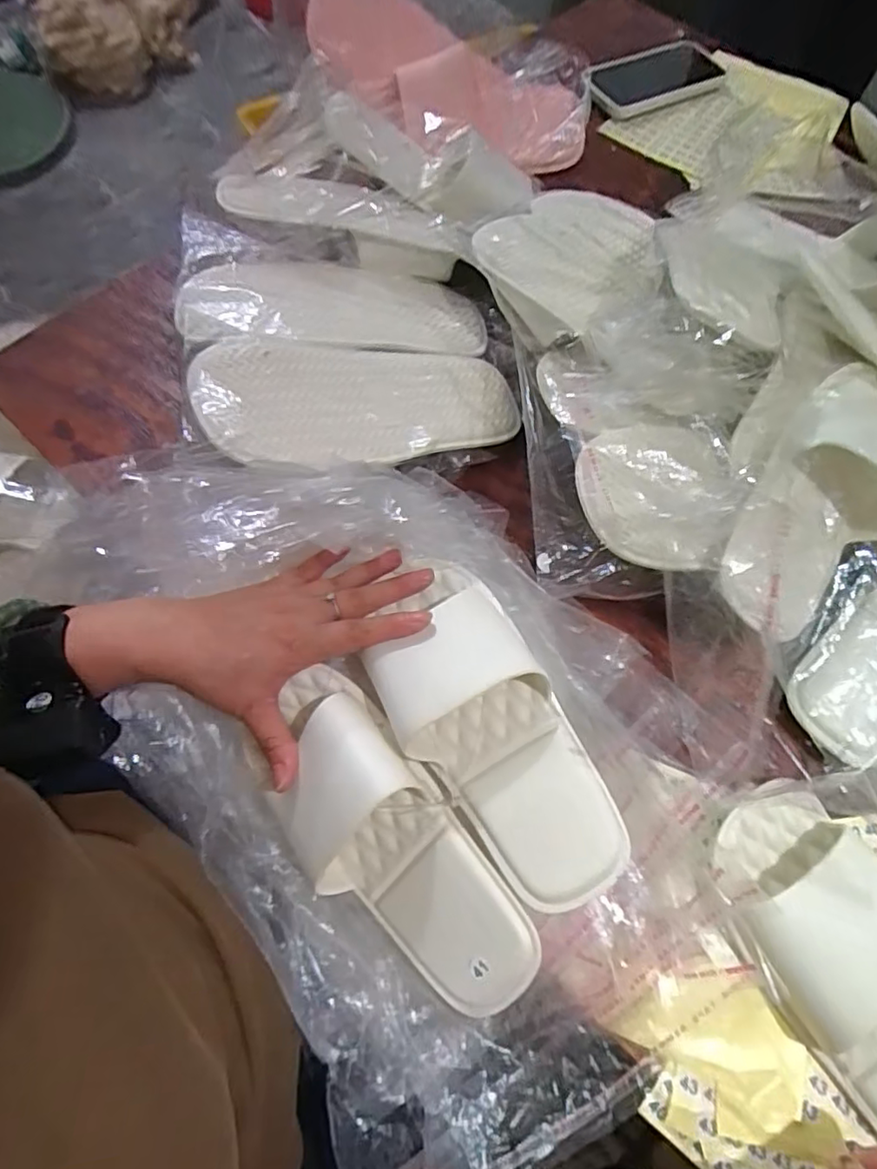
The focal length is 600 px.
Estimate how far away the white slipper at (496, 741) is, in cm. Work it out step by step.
Opposite edges: (406, 605), (593, 898)
Physical size across the line of sight ≈ 21.1 cm
Size in the image = √((593 − 406)² + (898 − 605)²) = 348 px
Distance = focal length × physical size ÷ size in the image = 600 × 21.1 ÷ 348 = 36.4 cm
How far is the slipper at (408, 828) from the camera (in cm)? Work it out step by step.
Opposite edges: (281, 695), (502, 1011)
Physical size across the line of sight ≈ 23.0 cm
Size in the image = √((502 − 281)² + (1011 − 695)²) = 386 px
Distance = focal length × physical size ÷ size in the image = 600 × 23.0 ÷ 386 = 35.8 cm
